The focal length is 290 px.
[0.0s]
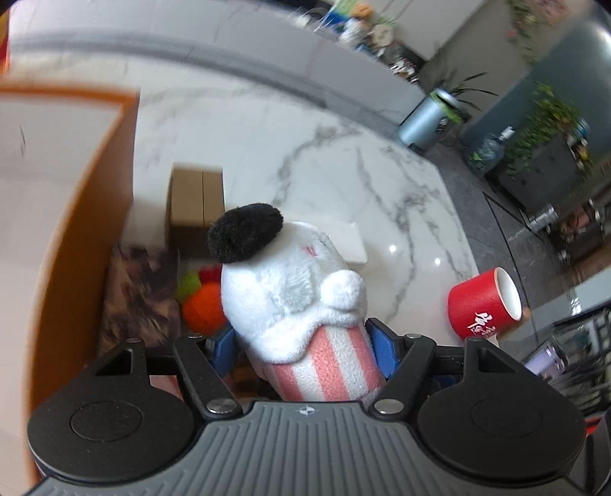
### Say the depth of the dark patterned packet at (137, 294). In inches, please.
approximately 7 inches

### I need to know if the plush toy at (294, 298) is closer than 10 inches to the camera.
yes

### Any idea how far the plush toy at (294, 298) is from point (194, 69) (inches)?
approximately 18 inches

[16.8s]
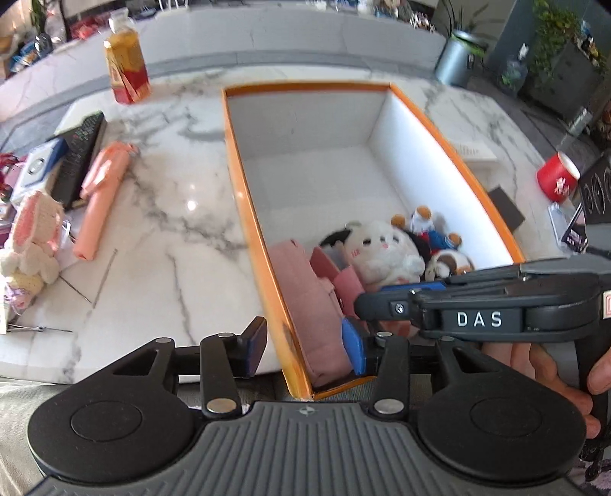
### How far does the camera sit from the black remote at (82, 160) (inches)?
approximately 12 inches

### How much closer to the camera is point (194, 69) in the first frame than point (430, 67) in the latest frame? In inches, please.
49 inches

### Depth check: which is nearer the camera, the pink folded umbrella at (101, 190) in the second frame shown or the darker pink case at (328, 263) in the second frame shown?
the darker pink case

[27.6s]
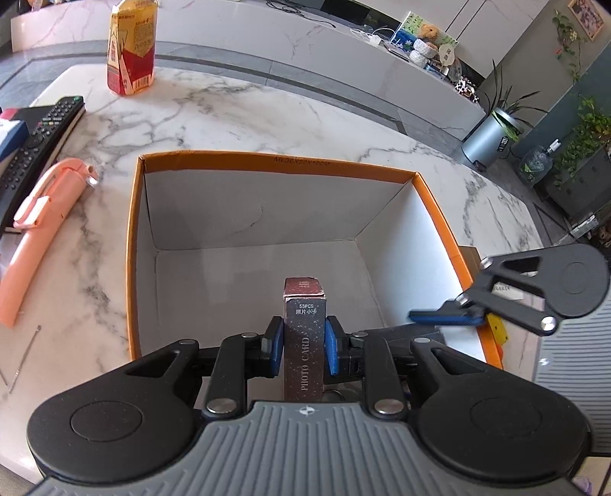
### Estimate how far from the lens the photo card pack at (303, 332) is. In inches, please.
approximately 5 inches

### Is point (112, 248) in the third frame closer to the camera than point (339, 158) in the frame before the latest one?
yes

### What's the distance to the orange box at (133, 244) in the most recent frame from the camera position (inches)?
approximately 5 inches

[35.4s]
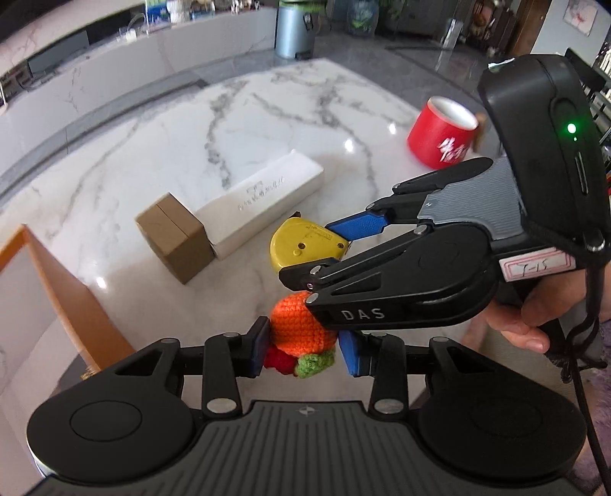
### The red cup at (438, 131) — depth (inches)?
approximately 13 inches

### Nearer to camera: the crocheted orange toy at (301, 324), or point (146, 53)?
the crocheted orange toy at (301, 324)

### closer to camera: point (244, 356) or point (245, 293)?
point (244, 356)

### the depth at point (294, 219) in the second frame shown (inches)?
approximately 13 inches

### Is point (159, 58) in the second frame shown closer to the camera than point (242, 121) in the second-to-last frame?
no

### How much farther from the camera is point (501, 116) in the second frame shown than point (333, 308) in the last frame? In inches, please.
19 inches

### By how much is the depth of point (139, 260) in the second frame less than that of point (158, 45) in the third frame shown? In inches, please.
32 inches

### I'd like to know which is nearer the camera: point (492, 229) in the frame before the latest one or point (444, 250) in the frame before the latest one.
point (444, 250) in the frame before the latest one

